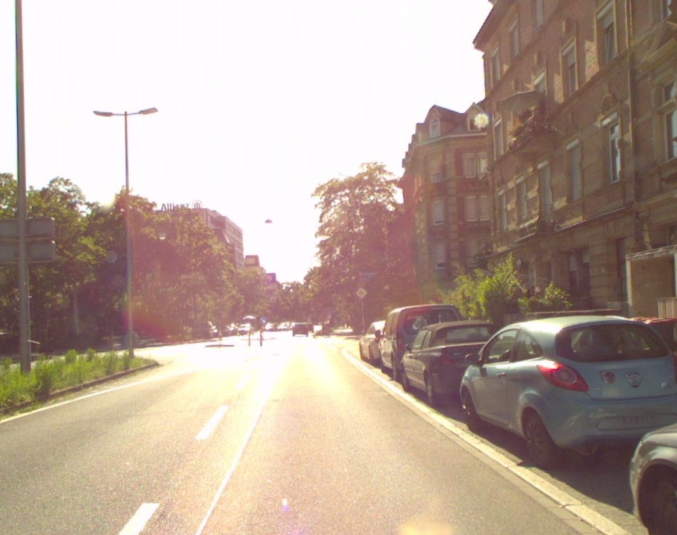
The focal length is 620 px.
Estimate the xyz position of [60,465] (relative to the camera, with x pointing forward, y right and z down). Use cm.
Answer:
(625, -304, 212)

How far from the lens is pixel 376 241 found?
212ft

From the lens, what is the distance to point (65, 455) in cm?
684

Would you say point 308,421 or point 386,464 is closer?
point 386,464

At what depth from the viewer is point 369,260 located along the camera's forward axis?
212 feet

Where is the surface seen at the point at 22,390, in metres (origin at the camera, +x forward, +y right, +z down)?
(10.50, -5.77, 2.20)

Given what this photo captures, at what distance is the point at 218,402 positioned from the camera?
11.4 m

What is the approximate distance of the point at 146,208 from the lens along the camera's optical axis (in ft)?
204

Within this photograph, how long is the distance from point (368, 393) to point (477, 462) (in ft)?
20.7

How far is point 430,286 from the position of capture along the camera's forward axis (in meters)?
52.5

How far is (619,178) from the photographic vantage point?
20.9 meters

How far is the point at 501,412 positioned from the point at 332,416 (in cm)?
318

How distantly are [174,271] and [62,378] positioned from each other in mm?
46229

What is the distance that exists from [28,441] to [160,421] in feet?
6.85

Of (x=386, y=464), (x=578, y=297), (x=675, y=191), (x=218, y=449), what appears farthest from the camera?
(x=578, y=297)

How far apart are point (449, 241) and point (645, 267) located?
32231 mm

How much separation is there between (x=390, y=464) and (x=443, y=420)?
3.07m

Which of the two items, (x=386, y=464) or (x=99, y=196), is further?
(x=99, y=196)

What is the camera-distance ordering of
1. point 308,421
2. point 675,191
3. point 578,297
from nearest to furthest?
point 308,421 → point 675,191 → point 578,297

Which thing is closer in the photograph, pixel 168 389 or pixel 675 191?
pixel 168 389

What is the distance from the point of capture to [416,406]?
11.1m

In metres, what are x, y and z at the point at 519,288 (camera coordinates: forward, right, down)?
(25.40, 6.95, 0.91)

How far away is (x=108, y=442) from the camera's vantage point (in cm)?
756
